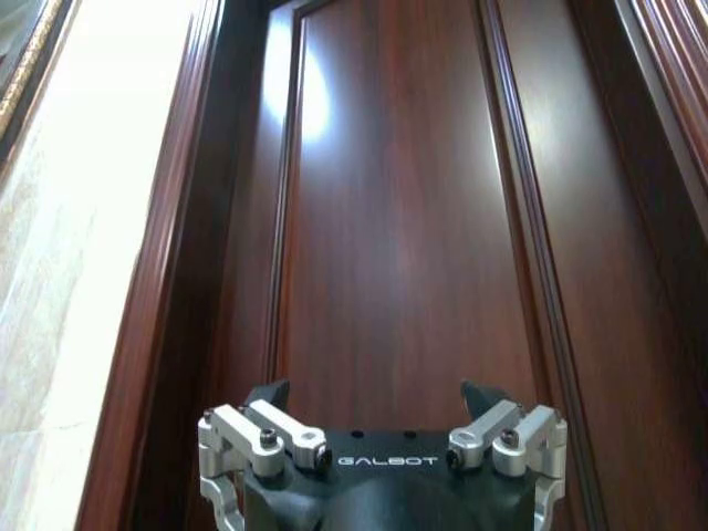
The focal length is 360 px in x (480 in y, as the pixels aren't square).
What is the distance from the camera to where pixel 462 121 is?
0.58 meters

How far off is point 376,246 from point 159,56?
651 mm

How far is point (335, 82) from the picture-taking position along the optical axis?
28.76 inches

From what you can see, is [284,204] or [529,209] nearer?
[529,209]

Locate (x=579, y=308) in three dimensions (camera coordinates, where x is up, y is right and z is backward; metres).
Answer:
(-0.033, 0.265, -0.428)

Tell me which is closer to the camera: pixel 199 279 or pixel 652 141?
pixel 652 141

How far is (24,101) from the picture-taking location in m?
0.78

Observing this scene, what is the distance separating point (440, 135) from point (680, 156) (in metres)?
0.31

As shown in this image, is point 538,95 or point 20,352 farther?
point 20,352

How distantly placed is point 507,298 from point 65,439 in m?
0.67

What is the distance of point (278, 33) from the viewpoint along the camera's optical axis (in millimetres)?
862

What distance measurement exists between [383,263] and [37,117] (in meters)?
0.84

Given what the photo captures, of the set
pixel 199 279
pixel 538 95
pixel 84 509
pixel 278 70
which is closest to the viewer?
pixel 84 509

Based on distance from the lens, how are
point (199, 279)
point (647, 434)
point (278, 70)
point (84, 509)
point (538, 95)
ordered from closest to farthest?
point (647, 434) < point (84, 509) < point (538, 95) < point (199, 279) < point (278, 70)

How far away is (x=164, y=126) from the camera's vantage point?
2.241ft

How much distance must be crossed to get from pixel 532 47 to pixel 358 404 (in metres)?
0.50

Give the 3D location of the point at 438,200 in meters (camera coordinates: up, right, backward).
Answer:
(0.081, 0.125, -0.552)

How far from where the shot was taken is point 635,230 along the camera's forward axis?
1.409 ft

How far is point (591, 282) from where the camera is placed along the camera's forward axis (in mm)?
431

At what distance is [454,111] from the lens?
59.6 centimetres

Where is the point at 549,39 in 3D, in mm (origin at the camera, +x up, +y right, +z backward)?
(275, 304, -566)

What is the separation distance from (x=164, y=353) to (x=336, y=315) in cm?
25.9

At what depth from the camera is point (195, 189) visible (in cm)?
63.9
